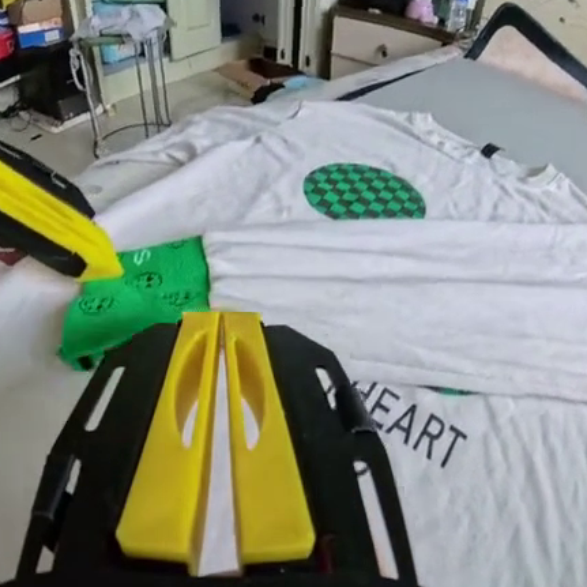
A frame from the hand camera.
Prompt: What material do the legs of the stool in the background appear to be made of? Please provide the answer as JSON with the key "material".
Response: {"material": "metal"}

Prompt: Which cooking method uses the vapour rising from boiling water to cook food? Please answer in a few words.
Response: Steaming

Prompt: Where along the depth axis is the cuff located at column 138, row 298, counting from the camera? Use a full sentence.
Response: From the viewpoint of this photo, the cuff located at column 138, row 298 is 0.215 m away.

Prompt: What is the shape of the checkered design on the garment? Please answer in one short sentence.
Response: The checkered design appears oval.

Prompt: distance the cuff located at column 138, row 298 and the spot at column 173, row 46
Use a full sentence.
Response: From the cuff located at column 138, row 298 to the spot at column 173, row 46 it is 2.191 m.

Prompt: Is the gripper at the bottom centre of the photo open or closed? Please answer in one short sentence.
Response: The gripper appears to be closed, or very nearly so.

